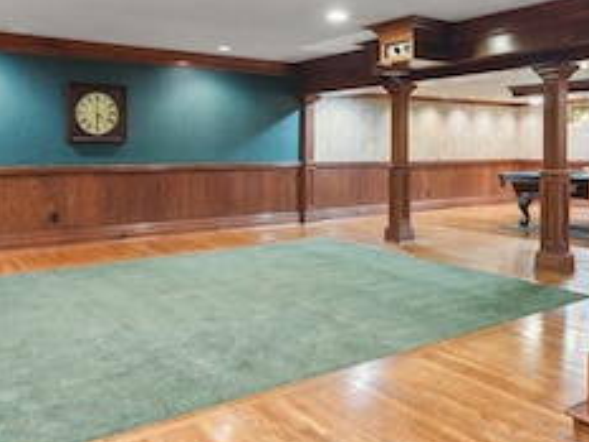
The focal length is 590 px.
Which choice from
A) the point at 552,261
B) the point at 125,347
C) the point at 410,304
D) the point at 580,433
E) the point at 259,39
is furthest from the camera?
the point at 259,39

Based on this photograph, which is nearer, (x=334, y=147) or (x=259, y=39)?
(x=259, y=39)

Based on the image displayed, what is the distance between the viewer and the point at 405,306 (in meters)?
4.44

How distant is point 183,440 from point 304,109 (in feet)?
22.7

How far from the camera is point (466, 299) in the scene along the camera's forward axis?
4.64m

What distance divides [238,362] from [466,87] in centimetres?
775

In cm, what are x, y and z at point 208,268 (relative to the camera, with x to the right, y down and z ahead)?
(-81, 42, 581)

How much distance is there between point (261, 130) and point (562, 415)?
21.5 ft

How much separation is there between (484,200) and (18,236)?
8.31 m

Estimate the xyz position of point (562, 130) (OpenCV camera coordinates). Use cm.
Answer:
(259, -90, 553)

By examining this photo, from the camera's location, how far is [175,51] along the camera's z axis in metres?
7.58

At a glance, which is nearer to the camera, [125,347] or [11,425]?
[11,425]

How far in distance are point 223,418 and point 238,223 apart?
588 centimetres

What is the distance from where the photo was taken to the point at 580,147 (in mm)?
11329

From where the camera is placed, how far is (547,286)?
5.02 metres

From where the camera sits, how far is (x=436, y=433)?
254cm

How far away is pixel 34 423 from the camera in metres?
2.65

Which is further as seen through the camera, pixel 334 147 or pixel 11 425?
pixel 334 147

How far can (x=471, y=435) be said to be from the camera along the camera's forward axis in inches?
98.7

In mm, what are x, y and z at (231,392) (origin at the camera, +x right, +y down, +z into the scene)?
(-294, 810, 2963)

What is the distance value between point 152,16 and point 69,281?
8.44 feet

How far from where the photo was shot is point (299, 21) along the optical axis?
5.76 metres

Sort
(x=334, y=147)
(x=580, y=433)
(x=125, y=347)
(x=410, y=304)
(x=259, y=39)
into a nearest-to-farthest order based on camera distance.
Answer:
(x=580, y=433) → (x=125, y=347) → (x=410, y=304) → (x=259, y=39) → (x=334, y=147)
